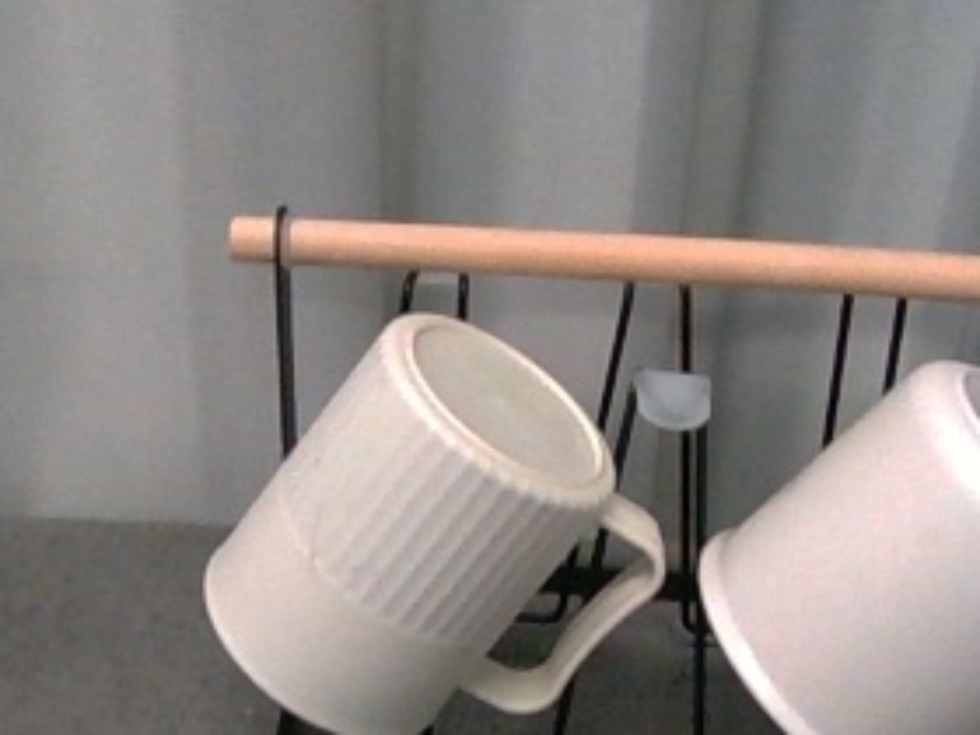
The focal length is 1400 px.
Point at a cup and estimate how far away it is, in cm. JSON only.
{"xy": [446, 477], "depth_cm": 34.5}
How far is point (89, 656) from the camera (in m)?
0.512
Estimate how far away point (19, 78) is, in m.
0.488
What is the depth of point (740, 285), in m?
0.396
